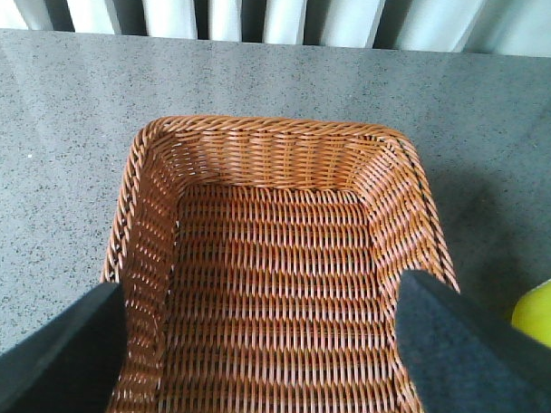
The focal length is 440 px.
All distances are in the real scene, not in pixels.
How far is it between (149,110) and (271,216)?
0.628 feet

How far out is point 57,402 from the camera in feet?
0.245

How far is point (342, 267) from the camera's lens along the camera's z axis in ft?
1.231

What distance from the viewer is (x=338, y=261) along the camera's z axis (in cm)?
37.8

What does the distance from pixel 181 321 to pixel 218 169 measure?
0.141 meters

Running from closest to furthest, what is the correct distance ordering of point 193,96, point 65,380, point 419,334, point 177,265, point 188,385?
point 65,380 < point 419,334 < point 188,385 < point 177,265 < point 193,96

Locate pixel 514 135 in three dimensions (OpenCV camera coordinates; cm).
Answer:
(27.2, -8.1, 51.1)

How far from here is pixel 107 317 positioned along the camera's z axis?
0.093 metres

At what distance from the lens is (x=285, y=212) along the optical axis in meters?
0.402

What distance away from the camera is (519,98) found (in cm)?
55.1

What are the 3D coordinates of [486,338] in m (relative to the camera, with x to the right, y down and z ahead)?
(0.036, 0.023, 0.078)

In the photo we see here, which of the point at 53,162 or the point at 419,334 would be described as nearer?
the point at 419,334

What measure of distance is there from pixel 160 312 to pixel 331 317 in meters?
0.130

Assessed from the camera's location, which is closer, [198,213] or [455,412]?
[455,412]

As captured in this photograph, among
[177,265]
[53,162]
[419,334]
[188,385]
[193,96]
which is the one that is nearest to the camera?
[419,334]

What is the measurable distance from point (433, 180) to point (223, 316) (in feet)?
0.847

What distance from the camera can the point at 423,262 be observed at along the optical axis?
336 mm

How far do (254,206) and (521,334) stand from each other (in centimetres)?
33.0

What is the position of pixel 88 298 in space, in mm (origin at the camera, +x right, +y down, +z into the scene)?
(-39, 19, 94)

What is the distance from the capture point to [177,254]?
0.369 m

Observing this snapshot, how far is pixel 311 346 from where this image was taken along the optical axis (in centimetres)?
33.6

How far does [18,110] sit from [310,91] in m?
0.318

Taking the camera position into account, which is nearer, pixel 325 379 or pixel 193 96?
pixel 325 379
